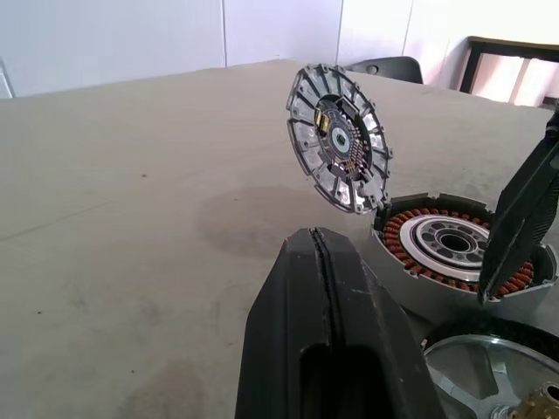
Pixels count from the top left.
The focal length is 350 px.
(1) distance camera pixel (51, 234)
Say it as you would aloud.
Solution: twenty-two centimetres
(2) distance camera pixel (291, 240)
Say it as you would aloud.
Solution: eight centimetres
(3) distance camera pixel (480, 401)
Say it as you would aloud.
Solution: fourteen centimetres
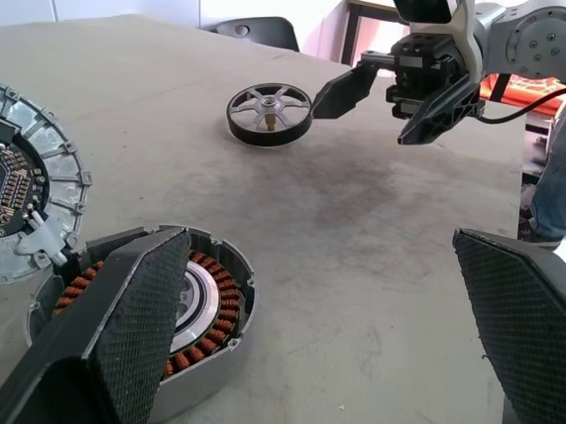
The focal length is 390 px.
(4) distance camera pixel (229, 296)
Say it as you would aloud.
Solution: eighteen centimetres
(5) distance camera pixel (413, 301)
Say it as you would aloud.
Solution: twenty-two centimetres
(6) distance camera pixel (206, 325)
Say it as you would aloud.
Solution: sixteen centimetres
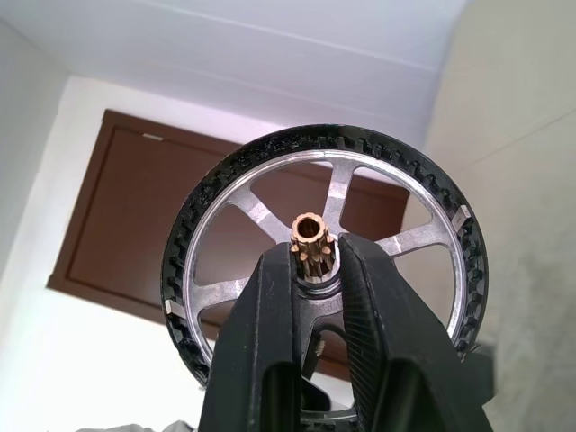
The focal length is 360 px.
(7) distance camera pixel (402, 242)
Say it as you would aloud.
Solution: eleven centimetres
(8) distance camera pixel (102, 146)
Say it as you would aloud.
Solution: one hundred twenty-seven centimetres
(9) distance camera pixel (71, 236)
Say it as you would aloud.
Solution: one hundred twenty-five centimetres
